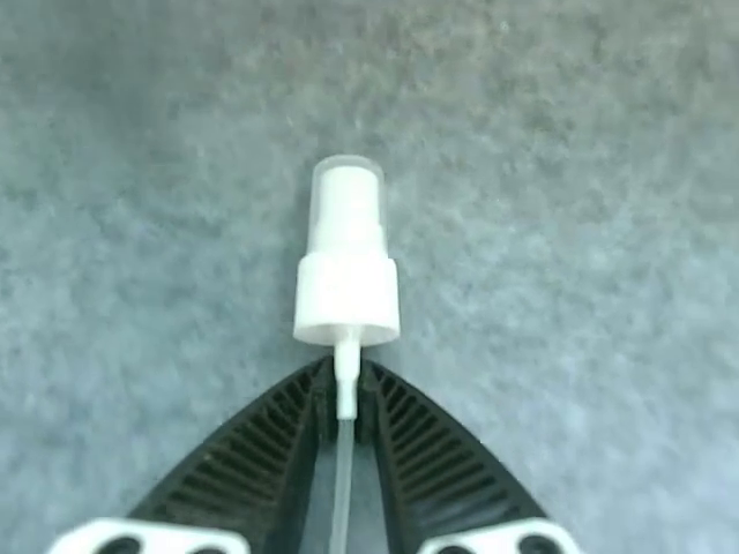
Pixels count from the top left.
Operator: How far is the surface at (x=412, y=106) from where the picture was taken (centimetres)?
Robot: 13.7
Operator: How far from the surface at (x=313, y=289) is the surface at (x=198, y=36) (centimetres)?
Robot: 8.3
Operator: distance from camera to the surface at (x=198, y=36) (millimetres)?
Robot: 141
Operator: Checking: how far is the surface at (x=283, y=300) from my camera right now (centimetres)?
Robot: 12.5
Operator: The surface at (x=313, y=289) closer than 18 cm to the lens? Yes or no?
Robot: Yes
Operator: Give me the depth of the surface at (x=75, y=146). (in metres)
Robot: 0.133
